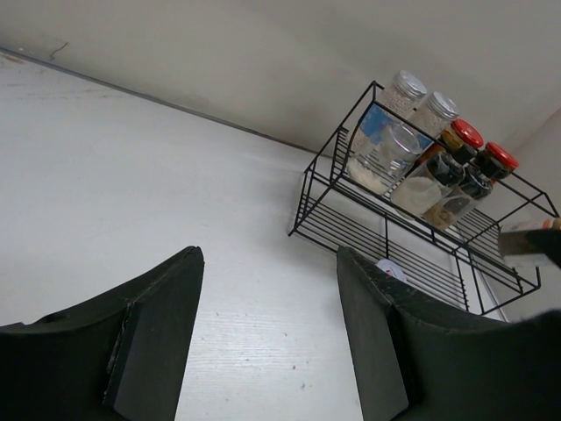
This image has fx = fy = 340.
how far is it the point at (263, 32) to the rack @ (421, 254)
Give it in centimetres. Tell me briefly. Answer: My estimate is 57.9 cm.
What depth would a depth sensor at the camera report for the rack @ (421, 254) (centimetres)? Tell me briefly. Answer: Maybe 79.1 cm.
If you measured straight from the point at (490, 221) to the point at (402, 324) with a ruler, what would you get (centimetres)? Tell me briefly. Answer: Looks like 103.8 cm.
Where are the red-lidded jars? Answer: The red-lidded jars are on the upper shelf of the black wire rack.
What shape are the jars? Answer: The jars are roughly cylindrical.
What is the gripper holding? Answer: Nothing
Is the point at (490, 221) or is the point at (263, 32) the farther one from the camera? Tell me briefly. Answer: The point at (490, 221) is the more distant one.
